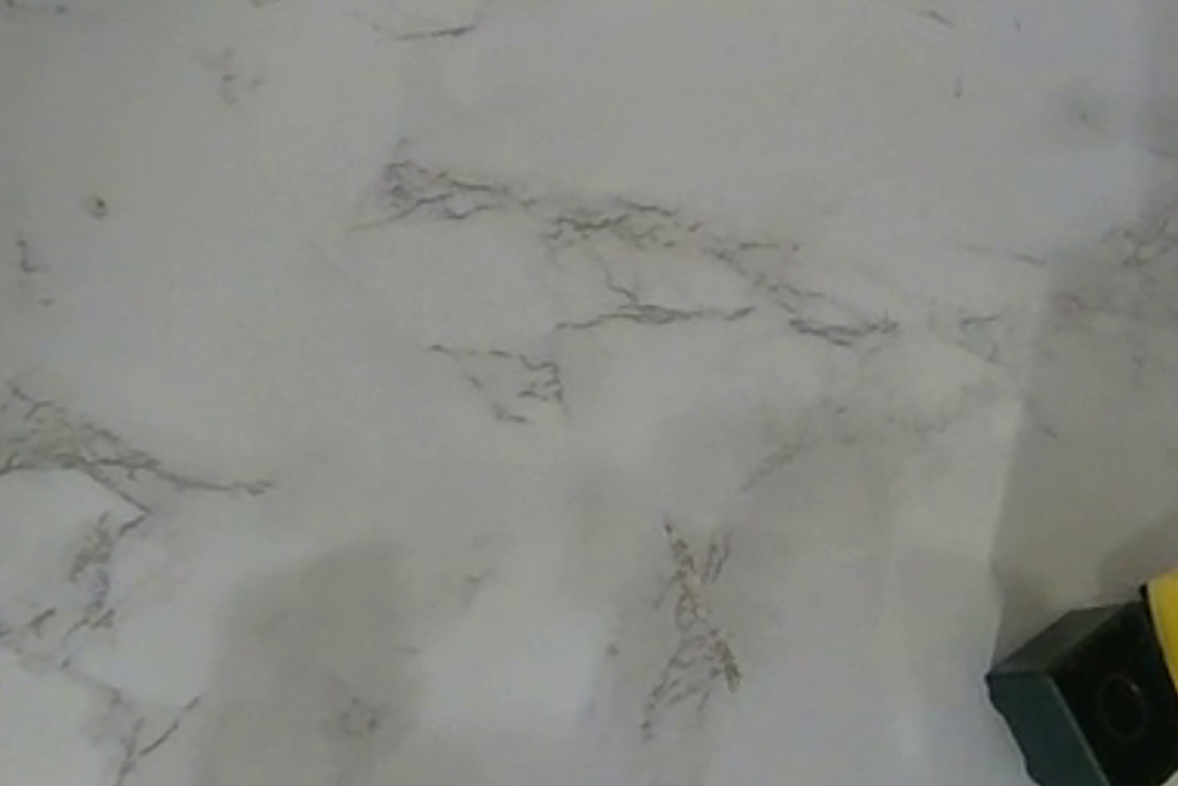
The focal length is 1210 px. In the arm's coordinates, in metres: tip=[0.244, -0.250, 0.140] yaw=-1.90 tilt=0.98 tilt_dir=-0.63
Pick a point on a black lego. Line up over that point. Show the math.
Black lego: at (1093, 707)
Spot straight below the gripper: (276, 702)
Error right in the image: about 0.157 m
Error up in the image: about 0.003 m
Image right, in the arm's axes = (cos(yaw), sin(yaw)) = (cos(-1.90), sin(-1.90)) = (-0.323, -0.946)
Image up, in the arm's axes = (-sin(yaw), cos(yaw)) = (0.946, -0.323)
Move = error right * image right + error up * image up = 0.157 * (-0.323, -0.946) + 0.003 * (0.946, -0.323) = (-0.048, -0.149) m
Target = tip + move = (0.244, -0.250) + (-0.048, -0.149) = (0.196, -0.399) m
Length of the move = sqrt((-0.048)^2 + (-0.149)^2) = 0.157 m
Lined up already (within 0.02 m)? 0.157 >= 0.02, so no
